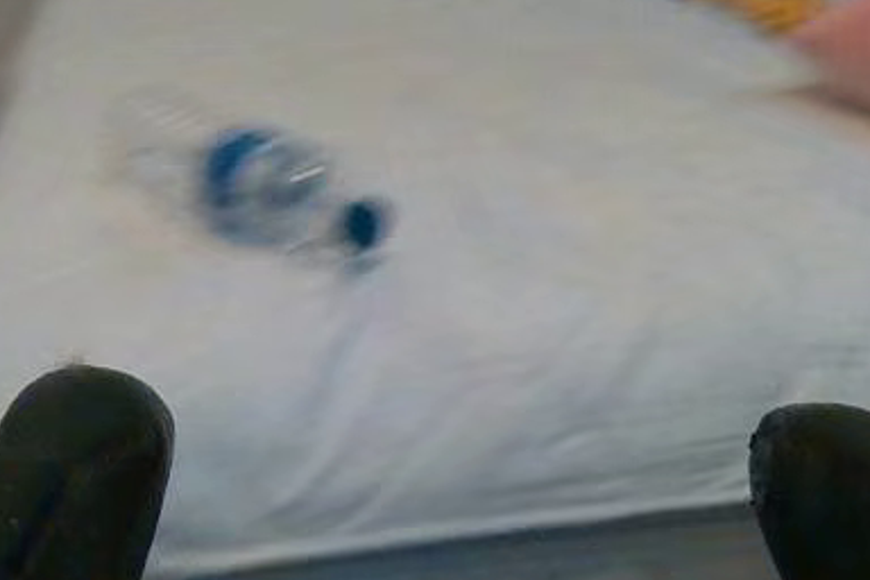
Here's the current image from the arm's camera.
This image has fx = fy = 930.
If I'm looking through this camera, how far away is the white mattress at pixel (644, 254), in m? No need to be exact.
It's about 0.56 m away.

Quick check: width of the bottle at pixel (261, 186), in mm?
I'd put it at 68 mm.

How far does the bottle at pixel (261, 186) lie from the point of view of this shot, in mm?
It's roughly 518 mm from the lens.

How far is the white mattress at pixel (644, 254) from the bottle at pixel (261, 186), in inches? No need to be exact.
Around 9 in.

